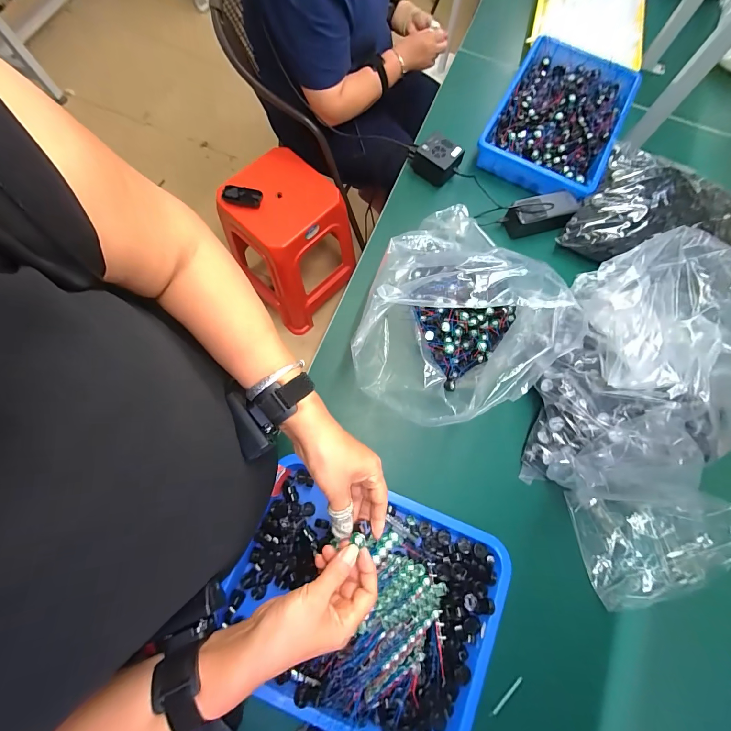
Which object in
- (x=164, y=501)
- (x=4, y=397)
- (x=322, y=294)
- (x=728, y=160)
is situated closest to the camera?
(x=4, y=397)

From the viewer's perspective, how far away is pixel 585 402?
0.50 metres

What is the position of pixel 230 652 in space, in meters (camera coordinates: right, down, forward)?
(-0.114, 0.242, 0.287)

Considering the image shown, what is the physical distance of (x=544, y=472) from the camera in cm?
55.1

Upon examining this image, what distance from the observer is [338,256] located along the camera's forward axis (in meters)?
1.51

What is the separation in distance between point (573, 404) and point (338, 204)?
0.86 metres

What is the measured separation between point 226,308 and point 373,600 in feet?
1.01

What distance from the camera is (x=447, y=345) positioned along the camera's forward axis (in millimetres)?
553

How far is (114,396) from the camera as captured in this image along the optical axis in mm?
189

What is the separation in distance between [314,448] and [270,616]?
148 millimetres

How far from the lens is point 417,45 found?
86.8cm

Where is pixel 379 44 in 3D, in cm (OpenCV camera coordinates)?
(3.7, -83.2, 88.2)

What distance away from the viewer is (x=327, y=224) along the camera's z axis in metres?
1.03

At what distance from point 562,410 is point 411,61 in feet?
3.15

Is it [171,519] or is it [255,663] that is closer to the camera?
[171,519]

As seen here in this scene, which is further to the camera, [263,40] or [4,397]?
[263,40]

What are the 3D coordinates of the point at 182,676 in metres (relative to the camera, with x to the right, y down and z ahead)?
(-0.148, 0.252, 0.275)

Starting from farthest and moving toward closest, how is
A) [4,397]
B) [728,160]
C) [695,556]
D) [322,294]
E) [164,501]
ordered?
[322,294], [728,160], [695,556], [164,501], [4,397]

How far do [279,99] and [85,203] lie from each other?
100.0cm

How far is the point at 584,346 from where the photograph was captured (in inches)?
20.52

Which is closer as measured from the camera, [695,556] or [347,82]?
[695,556]

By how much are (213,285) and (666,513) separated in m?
0.70

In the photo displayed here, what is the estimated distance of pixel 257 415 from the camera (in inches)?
13.49
